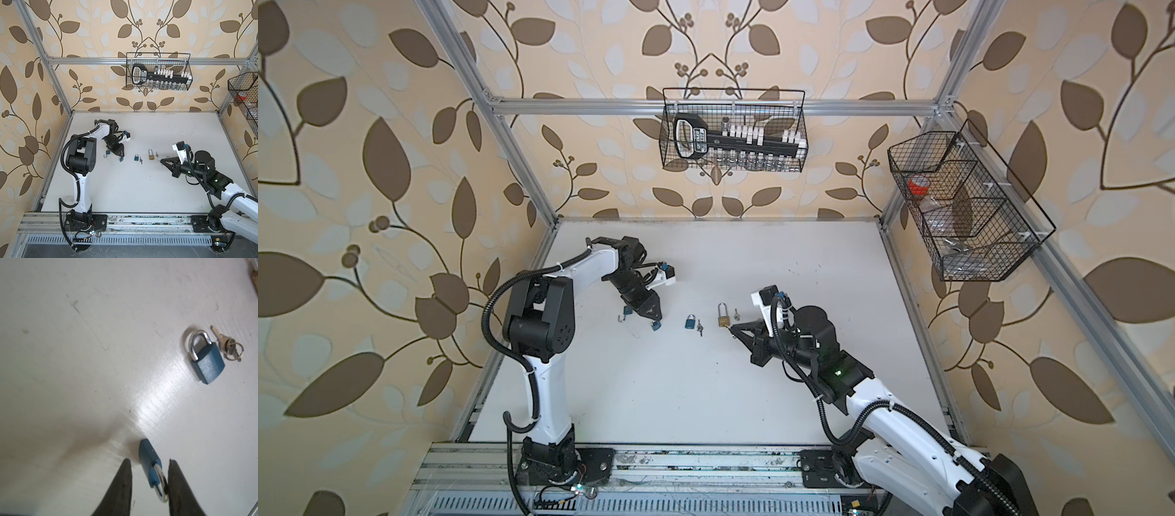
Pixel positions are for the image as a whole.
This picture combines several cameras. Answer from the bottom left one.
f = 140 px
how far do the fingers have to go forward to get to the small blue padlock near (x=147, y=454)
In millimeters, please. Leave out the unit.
17
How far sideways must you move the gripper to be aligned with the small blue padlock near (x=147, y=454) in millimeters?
left: 2
